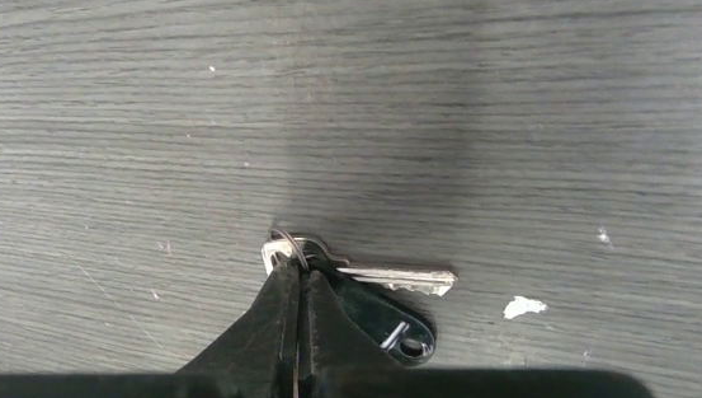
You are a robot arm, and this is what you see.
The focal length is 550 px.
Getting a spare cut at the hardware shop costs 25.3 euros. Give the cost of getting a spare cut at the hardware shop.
25.3 euros

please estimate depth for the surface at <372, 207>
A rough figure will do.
Around 0.14 m.

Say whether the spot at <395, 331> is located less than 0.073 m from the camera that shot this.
No.

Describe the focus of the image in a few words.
Slightly soft

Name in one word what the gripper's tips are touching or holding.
Keys

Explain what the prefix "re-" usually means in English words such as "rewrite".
It usually means "again".

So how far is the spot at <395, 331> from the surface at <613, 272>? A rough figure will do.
Around 0.06 m.

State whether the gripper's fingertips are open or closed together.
Closed together

